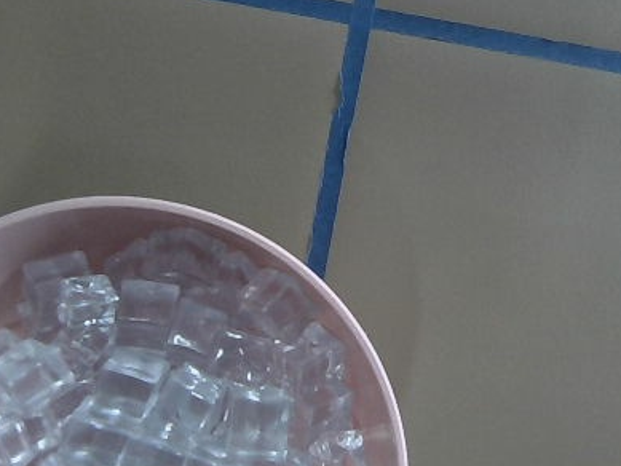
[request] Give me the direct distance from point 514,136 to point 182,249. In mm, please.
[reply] About 161 millimeters.
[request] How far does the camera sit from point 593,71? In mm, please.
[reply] The depth is 338 millimeters.
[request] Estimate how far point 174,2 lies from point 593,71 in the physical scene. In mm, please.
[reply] Approximately 201 millimeters.
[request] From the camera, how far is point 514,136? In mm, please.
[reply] 343 millimeters from the camera.
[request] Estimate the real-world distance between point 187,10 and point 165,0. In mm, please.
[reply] My estimate is 11 millimeters.
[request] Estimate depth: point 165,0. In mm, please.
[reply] Roughly 352 millimeters from the viewpoint.
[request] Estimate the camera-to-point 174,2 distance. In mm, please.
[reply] 352 millimeters or so.
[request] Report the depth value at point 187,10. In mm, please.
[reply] I'd say 352 millimeters.
